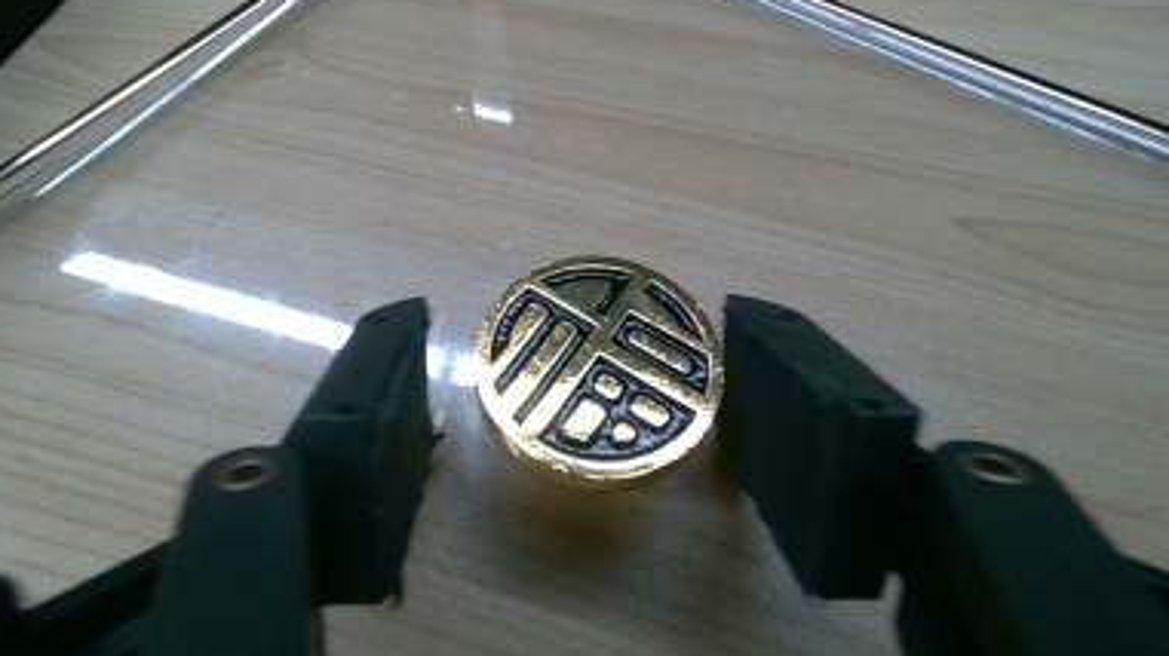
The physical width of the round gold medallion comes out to 3 cm.
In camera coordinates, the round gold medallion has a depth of 8 cm.
